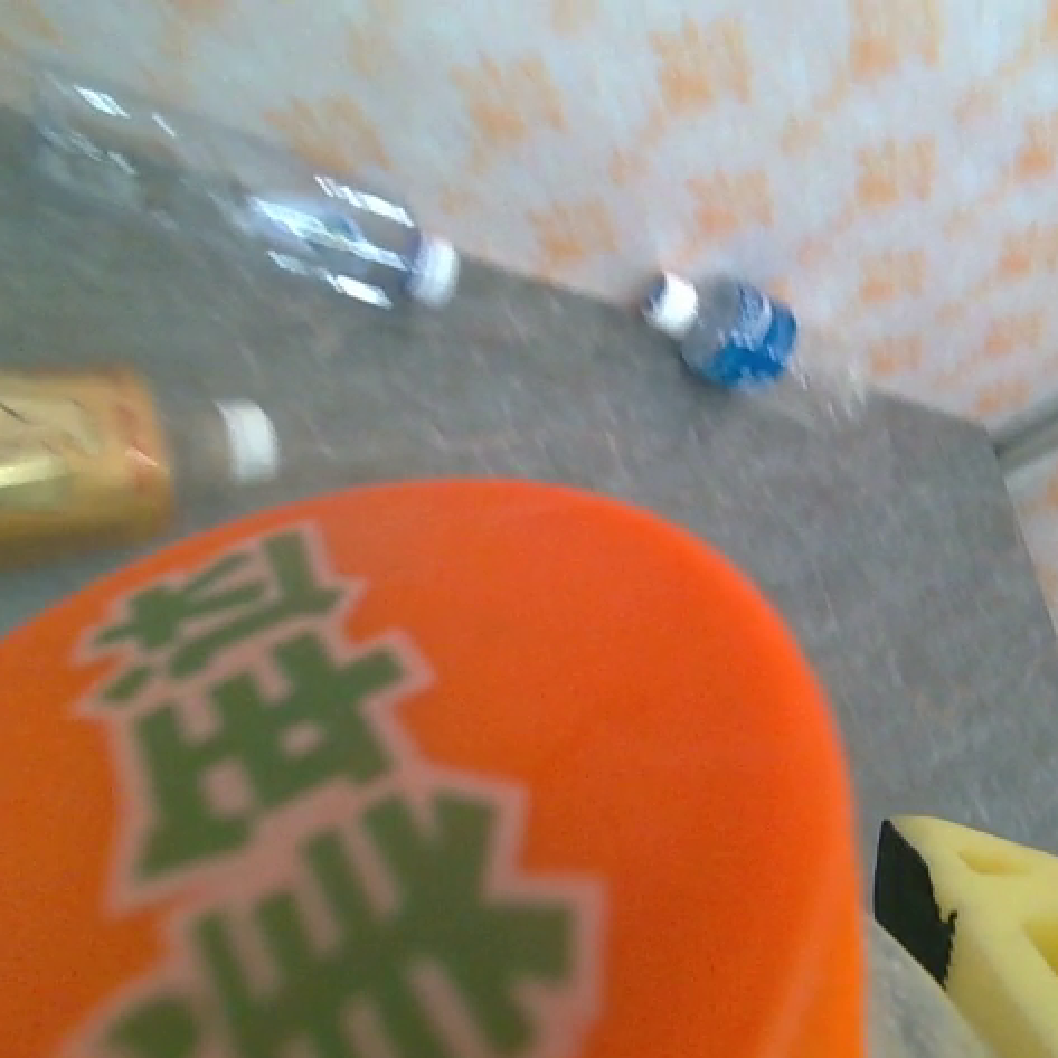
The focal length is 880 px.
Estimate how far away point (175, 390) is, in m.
0.38
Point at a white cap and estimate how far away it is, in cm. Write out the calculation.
Location: (669, 307)
Edge pixels: (660, 329), (685, 279)
Size in the image = √((685 − 660)² + (329 − 279)²) = 56 px
Physical size ≈ 3.3 cm
Distance from the camera = focal length × physical size / size in the image = 880 × 3.3 / 56 = 51.9 cm
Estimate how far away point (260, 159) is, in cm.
41.5
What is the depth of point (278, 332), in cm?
41.7
